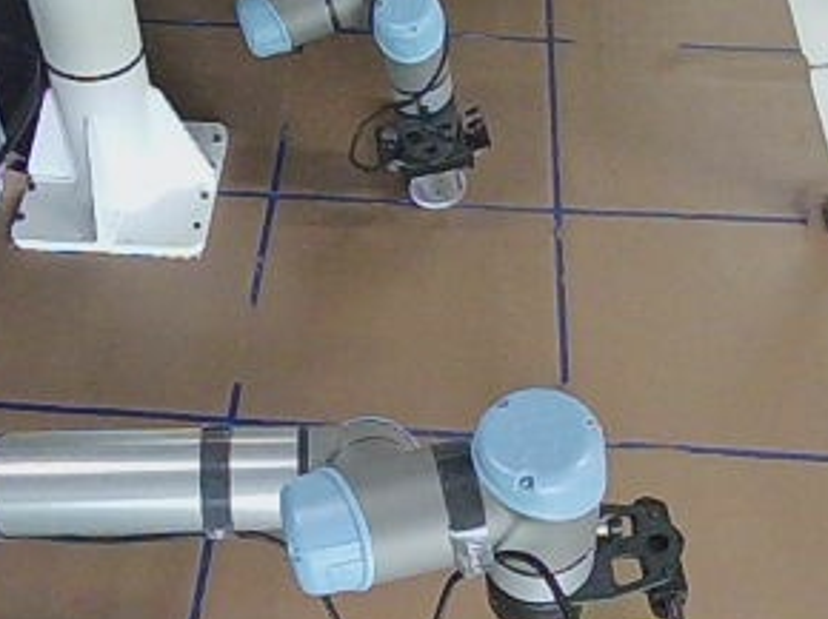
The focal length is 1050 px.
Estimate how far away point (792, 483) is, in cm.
120.3
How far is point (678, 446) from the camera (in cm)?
123.2
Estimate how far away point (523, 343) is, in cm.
132.1
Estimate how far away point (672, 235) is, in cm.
144.0
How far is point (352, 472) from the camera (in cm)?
62.6
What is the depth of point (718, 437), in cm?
123.8
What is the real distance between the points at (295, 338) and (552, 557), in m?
0.738
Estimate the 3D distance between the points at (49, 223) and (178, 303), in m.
0.227
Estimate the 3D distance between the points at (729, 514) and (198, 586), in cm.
59.1
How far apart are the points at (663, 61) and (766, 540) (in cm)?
87.8
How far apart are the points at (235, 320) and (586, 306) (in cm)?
45.1
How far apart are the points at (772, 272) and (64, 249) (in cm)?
94.1
